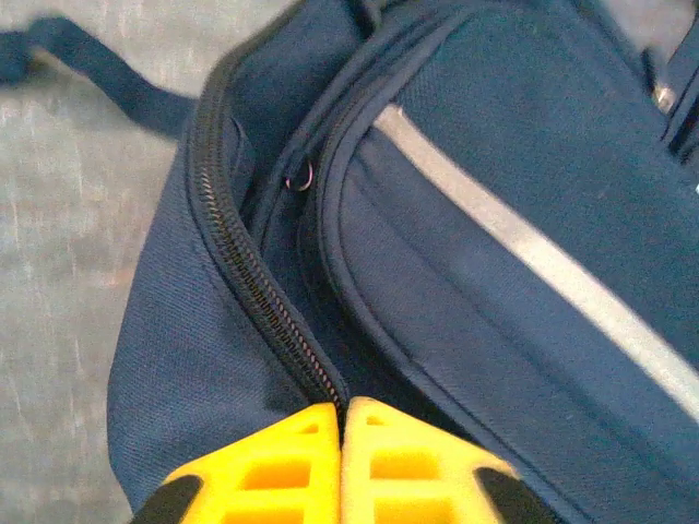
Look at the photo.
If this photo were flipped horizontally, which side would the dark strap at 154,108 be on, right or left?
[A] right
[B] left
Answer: A
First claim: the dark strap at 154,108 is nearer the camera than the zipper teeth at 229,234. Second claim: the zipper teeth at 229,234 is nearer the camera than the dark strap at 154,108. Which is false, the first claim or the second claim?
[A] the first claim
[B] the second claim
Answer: A
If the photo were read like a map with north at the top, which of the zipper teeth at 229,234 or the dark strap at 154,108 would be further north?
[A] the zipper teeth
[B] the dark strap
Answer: B
